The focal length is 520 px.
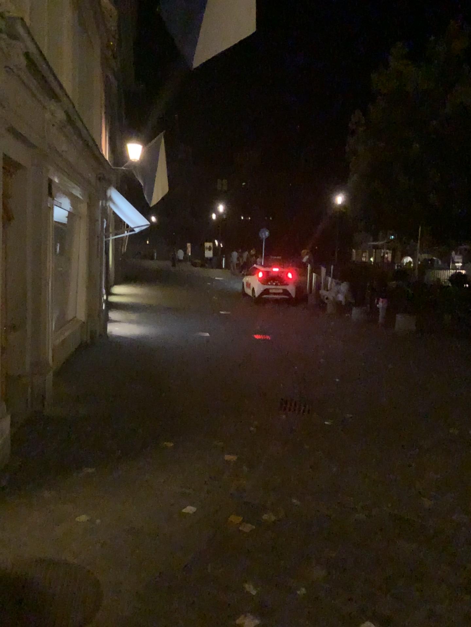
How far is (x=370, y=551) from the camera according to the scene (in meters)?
2.94

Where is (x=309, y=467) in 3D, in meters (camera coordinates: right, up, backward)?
(0.59, -1.29, -4.17)

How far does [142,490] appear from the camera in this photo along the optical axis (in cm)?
359

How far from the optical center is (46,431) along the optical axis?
4.69m

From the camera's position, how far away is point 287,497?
3.61 m

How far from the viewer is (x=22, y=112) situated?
13.8ft

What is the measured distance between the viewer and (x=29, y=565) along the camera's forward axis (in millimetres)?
2637

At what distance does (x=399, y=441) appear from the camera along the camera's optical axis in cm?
489

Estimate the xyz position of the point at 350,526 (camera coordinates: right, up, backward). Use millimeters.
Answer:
(713, -1352, -3211)

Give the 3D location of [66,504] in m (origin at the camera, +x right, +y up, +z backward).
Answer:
(-1.06, -1.25, -3.31)

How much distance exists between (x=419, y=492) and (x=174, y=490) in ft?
5.75

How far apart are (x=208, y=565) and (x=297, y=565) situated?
468 mm

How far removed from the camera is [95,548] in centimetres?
282

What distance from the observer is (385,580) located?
2.67m
